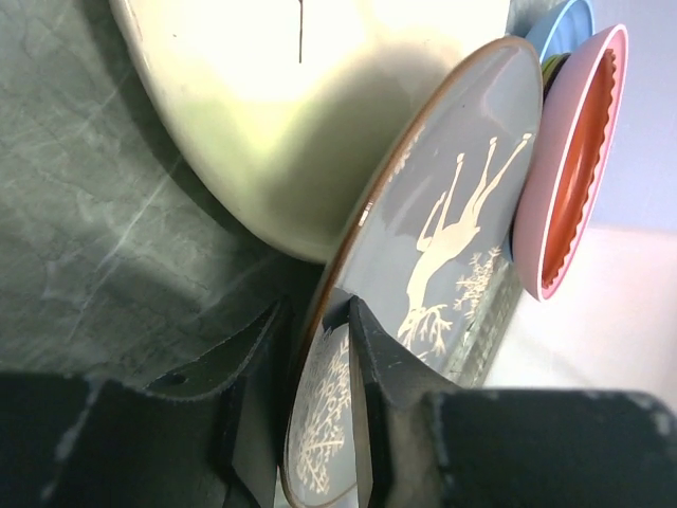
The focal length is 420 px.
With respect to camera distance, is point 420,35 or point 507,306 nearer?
point 420,35

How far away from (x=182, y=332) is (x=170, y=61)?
0.250ft

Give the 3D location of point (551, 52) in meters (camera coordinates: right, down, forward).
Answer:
(0.142, -0.135, 0.271)

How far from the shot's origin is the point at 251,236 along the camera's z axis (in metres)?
0.139

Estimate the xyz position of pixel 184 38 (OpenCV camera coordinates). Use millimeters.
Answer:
(-35, -50, 94)

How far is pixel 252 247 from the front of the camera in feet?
0.462

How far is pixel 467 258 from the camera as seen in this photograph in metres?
0.236

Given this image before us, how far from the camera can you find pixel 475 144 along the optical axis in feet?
0.576

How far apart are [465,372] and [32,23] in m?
0.396

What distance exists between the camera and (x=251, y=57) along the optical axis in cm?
10.9

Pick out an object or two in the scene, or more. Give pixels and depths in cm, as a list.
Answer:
- dark plate (444,212): 18.6 cm

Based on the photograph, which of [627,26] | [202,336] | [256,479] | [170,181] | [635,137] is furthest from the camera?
[635,137]

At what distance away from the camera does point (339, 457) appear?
0.583 feet

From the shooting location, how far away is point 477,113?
160 mm

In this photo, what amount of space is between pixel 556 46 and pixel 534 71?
0.135 meters

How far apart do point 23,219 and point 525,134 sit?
0.694 feet

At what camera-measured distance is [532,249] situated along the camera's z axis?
0.243 metres

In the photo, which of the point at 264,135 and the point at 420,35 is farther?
the point at 420,35
